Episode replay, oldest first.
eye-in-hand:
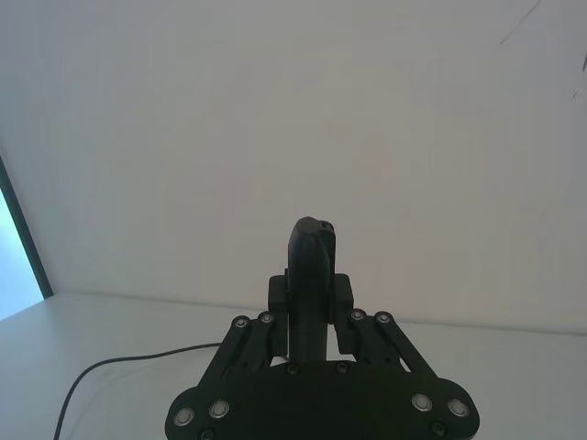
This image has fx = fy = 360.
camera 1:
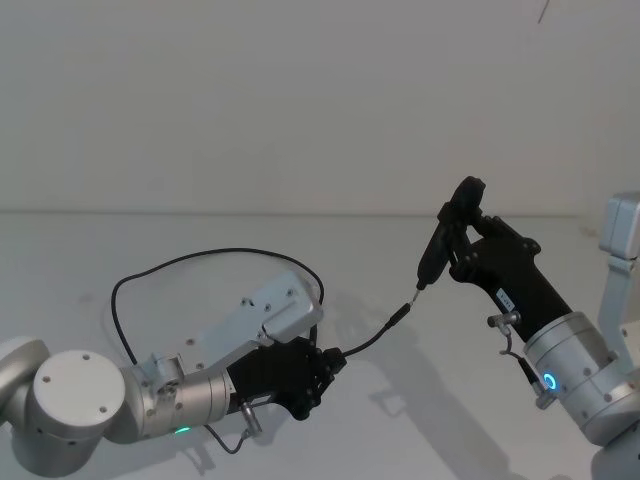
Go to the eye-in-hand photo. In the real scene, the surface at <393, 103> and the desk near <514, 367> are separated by 34.0 cm, point to point.
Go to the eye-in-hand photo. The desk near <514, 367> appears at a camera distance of 40.7 cm.
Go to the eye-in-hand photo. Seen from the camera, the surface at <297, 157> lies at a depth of 51.2 cm.
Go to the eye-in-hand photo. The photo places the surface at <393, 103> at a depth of 44.4 cm.
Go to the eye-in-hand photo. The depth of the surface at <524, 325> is 48.2 cm.
